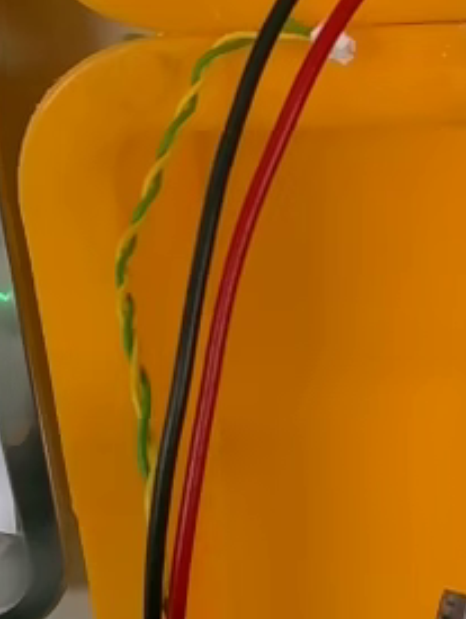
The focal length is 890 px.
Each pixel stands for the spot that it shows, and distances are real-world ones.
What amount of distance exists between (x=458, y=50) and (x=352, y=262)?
9.3 cm

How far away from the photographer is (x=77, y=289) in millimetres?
154

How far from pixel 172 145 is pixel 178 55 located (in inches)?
0.53

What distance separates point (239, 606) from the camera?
0.275m

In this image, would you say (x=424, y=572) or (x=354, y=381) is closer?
(x=354, y=381)

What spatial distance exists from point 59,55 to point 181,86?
0.261ft

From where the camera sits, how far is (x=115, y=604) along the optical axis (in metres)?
0.190

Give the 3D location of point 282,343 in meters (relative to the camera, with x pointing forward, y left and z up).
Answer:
(0.230, -0.012, -0.008)

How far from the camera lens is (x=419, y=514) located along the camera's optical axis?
0.819 ft

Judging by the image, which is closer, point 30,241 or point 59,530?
point 30,241

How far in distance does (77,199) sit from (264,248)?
0.080 meters

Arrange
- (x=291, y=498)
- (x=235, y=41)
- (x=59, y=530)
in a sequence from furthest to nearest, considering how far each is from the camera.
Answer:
(x=291, y=498) → (x=59, y=530) → (x=235, y=41)

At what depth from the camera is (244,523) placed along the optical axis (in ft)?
0.850

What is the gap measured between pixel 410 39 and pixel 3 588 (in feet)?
0.626

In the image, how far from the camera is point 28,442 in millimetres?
222

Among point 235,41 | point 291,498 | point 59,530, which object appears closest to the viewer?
point 235,41

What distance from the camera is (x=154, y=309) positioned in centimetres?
17.3

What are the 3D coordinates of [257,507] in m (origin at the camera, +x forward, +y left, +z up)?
(0.256, -0.007, -0.056)

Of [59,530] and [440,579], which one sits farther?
[440,579]

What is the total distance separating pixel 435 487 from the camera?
0.245m

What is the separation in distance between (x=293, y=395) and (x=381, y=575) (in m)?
0.065

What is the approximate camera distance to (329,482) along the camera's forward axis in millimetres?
249

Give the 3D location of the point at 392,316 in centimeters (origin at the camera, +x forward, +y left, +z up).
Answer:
(22.2, -3.9, -0.2)
